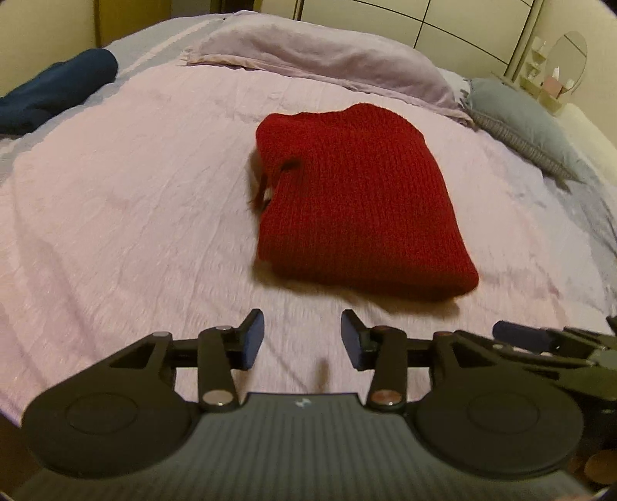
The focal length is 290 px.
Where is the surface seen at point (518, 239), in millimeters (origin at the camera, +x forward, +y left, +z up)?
(357, -336, 17)

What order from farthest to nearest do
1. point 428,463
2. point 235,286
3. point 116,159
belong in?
1. point 116,159
2. point 235,286
3. point 428,463

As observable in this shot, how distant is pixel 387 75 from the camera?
0.59 m

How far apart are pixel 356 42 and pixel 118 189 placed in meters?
0.62

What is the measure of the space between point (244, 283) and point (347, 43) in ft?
2.10

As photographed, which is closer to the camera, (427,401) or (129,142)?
(427,401)

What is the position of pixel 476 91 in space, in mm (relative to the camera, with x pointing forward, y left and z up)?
(658, -526, 486)

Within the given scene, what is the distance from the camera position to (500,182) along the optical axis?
47.0 centimetres

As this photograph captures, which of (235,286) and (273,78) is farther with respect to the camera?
(273,78)

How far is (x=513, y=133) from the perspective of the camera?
57.9 cm

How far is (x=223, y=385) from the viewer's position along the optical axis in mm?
67

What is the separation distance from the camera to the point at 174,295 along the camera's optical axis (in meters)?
0.22

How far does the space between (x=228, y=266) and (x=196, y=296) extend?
4.1 centimetres

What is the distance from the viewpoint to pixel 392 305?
0.783 feet

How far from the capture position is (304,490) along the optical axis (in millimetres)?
36

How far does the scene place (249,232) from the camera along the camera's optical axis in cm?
27.7

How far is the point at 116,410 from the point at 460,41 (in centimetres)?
251.8
